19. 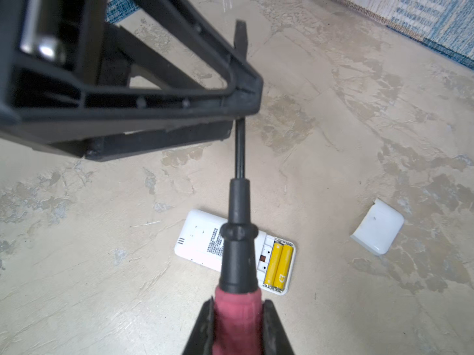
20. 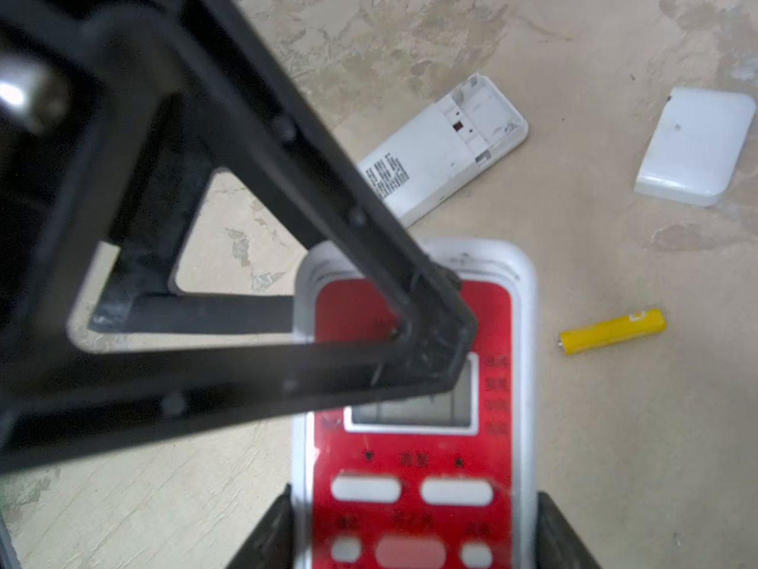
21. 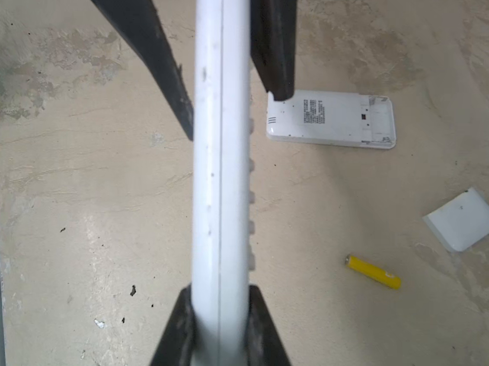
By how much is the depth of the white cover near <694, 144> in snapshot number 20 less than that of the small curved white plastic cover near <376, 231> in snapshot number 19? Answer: 5 cm
